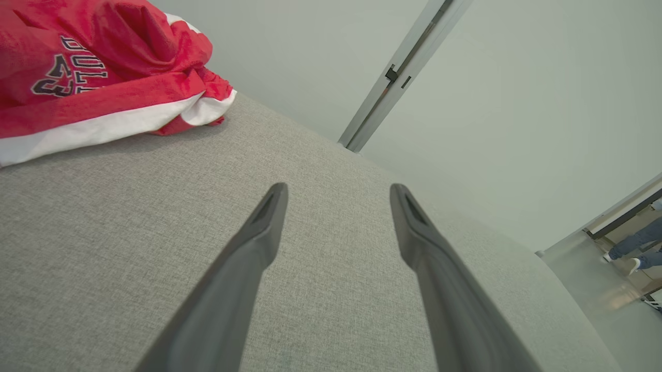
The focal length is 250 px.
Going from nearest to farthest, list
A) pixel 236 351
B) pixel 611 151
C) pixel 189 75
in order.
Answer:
pixel 236 351, pixel 189 75, pixel 611 151

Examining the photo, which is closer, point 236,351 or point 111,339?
point 236,351

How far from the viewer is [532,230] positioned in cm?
96.0

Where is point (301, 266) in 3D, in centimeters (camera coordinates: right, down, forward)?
(-2.6, 7.8, 22.1)

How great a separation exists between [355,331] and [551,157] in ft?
2.96

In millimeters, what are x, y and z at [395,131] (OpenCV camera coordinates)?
(190, -139, 737)

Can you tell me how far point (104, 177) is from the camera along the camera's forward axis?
0.19 m

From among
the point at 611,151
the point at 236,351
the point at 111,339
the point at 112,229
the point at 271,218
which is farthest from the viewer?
the point at 611,151

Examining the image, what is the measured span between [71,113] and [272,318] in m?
0.21

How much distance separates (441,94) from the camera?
67.1cm

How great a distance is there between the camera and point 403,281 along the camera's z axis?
0.27 meters

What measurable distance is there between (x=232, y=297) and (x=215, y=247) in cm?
15.2

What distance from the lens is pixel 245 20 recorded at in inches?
22.89

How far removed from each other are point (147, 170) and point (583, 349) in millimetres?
652

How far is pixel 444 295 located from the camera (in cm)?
6.2

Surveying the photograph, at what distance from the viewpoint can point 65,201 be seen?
6.51 inches

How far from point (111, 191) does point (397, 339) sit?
26.4 cm

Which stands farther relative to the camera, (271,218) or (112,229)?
(112,229)

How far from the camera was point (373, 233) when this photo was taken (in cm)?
30.1

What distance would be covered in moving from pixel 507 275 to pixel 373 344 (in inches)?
12.74

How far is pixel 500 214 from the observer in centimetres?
91.1

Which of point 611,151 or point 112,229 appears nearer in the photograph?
point 112,229

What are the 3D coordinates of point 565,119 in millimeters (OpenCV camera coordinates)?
(676, -171, 698)
